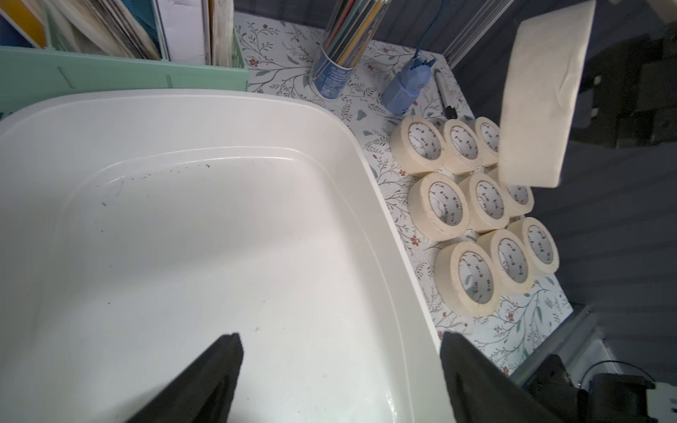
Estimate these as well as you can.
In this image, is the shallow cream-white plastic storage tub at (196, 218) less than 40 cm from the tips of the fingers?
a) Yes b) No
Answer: a) Yes
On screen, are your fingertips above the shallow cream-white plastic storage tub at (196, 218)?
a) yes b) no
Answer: b) no
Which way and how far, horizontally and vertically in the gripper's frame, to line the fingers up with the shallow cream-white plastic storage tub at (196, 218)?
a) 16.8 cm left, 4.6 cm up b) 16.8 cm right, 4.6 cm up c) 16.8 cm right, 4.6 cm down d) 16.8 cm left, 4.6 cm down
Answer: d) 16.8 cm left, 4.6 cm down
